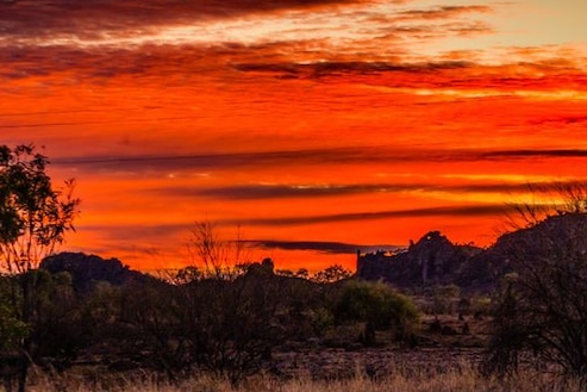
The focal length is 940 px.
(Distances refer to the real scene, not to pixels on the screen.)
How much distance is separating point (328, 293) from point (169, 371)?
22.6 m

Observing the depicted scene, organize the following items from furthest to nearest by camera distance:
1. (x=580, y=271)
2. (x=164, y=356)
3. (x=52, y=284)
(x=52, y=284) → (x=164, y=356) → (x=580, y=271)

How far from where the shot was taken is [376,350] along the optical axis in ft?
120

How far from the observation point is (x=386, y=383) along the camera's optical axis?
17.8 metres

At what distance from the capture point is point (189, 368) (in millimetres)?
23108

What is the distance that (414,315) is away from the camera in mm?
45895

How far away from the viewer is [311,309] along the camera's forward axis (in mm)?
41255

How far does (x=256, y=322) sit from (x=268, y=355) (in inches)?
111

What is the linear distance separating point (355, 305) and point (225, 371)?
75.4ft

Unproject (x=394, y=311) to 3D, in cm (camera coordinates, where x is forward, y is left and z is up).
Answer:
(4533, -489, -559)

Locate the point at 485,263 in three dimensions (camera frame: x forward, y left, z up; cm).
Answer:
(2022, -416, -147)

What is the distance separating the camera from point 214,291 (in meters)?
23.8

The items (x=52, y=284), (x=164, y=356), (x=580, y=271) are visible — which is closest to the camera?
(x=580, y=271)

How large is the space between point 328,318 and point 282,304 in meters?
14.5

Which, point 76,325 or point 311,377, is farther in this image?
point 76,325

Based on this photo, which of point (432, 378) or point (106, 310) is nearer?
point (432, 378)

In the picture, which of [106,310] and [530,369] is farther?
[106,310]

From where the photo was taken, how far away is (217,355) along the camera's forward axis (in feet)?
76.7

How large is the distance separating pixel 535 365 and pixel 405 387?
333 cm

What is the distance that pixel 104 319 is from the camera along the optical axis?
30974 mm

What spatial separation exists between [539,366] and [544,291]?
1.70 meters

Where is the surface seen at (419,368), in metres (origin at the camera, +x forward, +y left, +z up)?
(26.33, -3.56, -4.88)

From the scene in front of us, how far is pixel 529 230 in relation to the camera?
18700 millimetres
